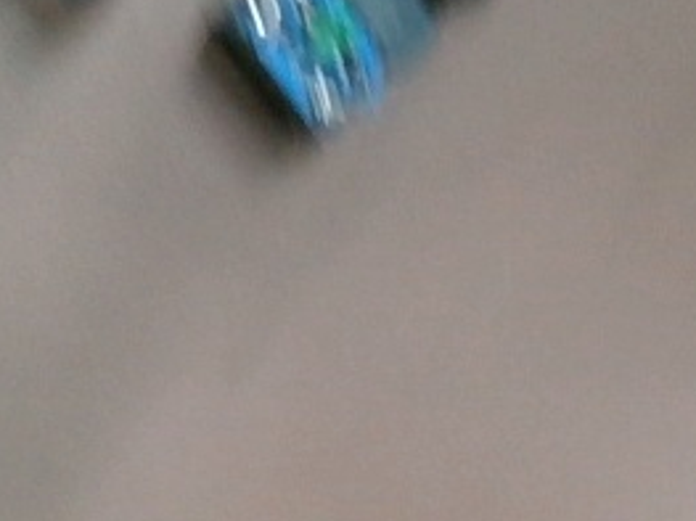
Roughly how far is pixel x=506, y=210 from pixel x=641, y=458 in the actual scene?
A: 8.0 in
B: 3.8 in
B
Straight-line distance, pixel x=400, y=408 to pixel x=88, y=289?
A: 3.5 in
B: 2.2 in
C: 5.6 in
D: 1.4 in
A
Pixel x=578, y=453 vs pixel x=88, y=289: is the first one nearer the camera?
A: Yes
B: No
B
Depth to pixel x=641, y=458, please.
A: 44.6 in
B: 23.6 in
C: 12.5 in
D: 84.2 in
C
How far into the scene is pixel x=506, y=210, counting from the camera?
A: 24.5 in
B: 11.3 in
B
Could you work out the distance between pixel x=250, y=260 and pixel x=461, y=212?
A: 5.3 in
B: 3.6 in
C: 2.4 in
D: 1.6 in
C
